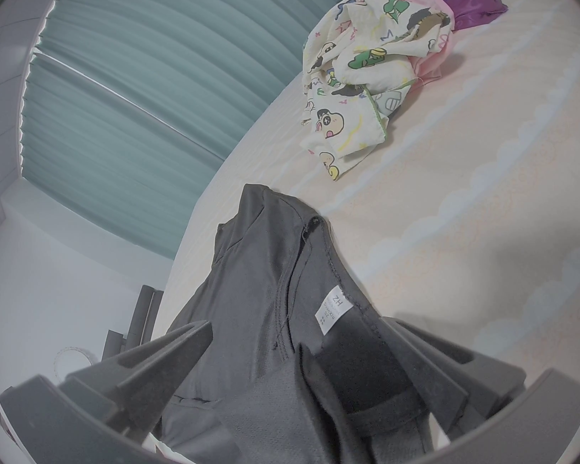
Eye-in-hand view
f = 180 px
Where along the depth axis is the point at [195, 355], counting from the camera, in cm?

The camera is separated from the point at [195, 355] by 7.2 centimeters.

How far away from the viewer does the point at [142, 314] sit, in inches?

Along the camera's viewing axis, the point at [142, 314] is 65.3 inches out.

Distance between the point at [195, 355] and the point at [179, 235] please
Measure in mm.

A straight line from the point at [195, 355] to the point at [179, 235] would be 2492 millimeters long.

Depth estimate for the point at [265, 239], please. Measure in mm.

The depth of the point at [265, 239] is 232 millimeters.

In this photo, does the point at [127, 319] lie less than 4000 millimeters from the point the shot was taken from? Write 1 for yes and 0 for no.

1

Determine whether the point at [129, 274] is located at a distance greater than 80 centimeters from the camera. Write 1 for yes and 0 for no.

1

